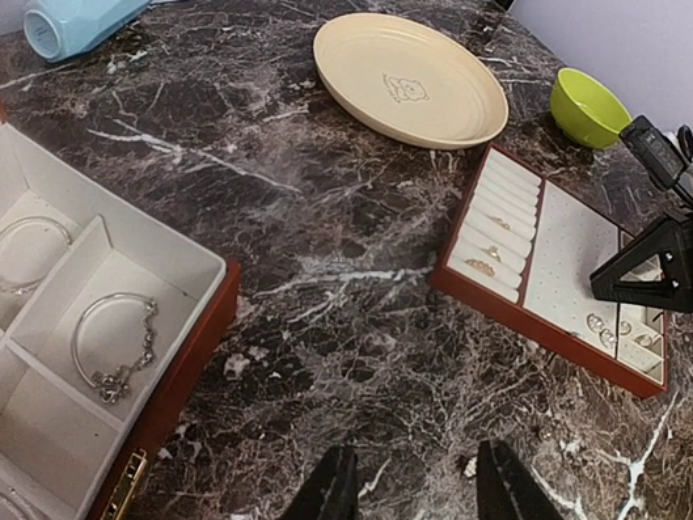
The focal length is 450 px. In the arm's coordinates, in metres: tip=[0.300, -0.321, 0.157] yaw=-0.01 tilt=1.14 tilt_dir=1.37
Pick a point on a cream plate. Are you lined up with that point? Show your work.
Cream plate: pixel (409, 81)
Going straight down, the gripper lands at: (307, 498)
Offset right in the picture ≈ 0.051 m
Offset up in the picture ≈ 0.369 m
Picture right, in the arm's axes = (cos(yaw), sin(yaw)) = (cos(-0.01), sin(-0.01)) = (1.000, -0.010)
Picture up, in the arm's axes = (-sin(yaw), cos(yaw)) = (0.010, 1.000)
Move = offset right · picture right + offset up · picture up = 0.051 · (1.000, -0.010) + 0.369 · (0.010, 1.000) = (0.055, 0.368) m
New position = tip + move = (0.300, -0.321) + (0.055, 0.368) = (0.355, 0.047) m
Length of the move = √(0.055² + 0.368²) = 0.372 m
Lined up (within 0.02 m)? 0.372 ≥ 0.02, so no
